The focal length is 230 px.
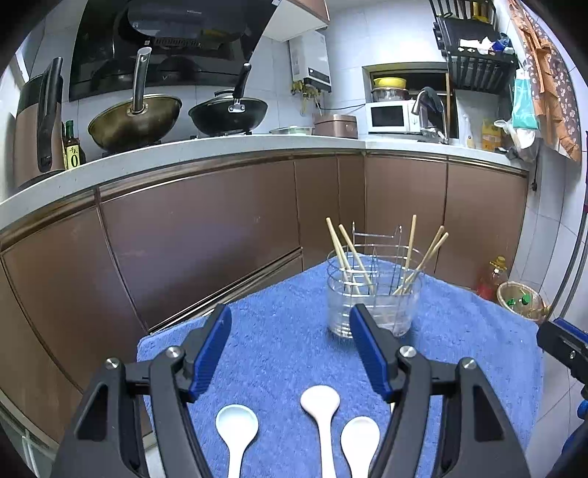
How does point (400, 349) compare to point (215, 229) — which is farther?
point (215, 229)

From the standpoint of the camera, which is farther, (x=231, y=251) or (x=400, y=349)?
(x=231, y=251)

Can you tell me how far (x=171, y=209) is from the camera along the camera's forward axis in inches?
16.48

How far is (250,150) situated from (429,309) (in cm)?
55.0

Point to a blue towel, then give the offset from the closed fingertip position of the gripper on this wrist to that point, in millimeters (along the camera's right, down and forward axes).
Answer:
(287, 331), offset (-6, 109, 239)

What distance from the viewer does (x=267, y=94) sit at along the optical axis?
1.181m

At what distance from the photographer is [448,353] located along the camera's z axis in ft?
0.867

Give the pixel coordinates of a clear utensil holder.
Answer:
[373, 290]

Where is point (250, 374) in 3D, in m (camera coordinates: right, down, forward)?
(-0.058, 0.184, 0.285)

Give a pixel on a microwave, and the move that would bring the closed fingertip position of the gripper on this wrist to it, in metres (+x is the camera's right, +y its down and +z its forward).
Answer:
[391,117], offset (0.723, -0.966, 1.179)

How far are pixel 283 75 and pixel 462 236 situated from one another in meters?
1.486

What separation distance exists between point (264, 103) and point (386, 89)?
1.156m

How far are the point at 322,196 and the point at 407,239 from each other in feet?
1.935

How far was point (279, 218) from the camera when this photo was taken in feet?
2.258

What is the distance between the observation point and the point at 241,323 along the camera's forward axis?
1.285 ft

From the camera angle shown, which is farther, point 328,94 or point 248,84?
point 328,94

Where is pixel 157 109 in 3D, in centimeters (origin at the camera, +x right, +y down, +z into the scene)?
(-37.1, -38.5, 45.7)

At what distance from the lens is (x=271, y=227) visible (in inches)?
26.29

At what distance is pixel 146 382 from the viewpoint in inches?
2.37

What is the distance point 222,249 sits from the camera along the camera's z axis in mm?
547
